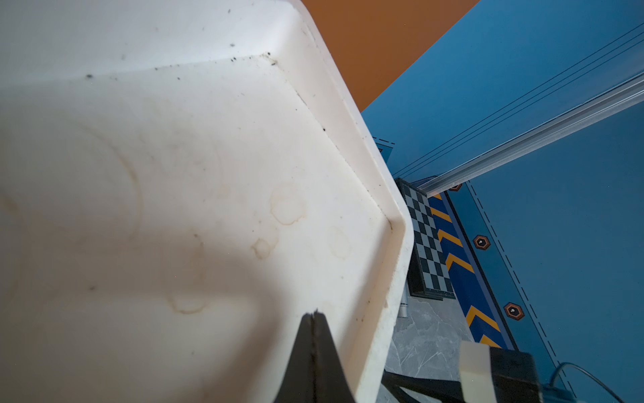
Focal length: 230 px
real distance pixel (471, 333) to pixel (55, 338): 947 millimeters
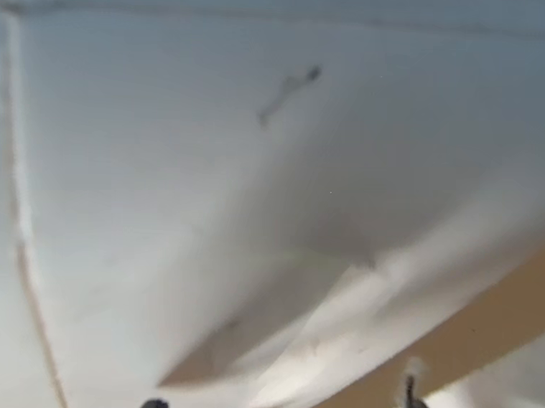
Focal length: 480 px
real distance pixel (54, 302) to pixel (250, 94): 40 millimeters
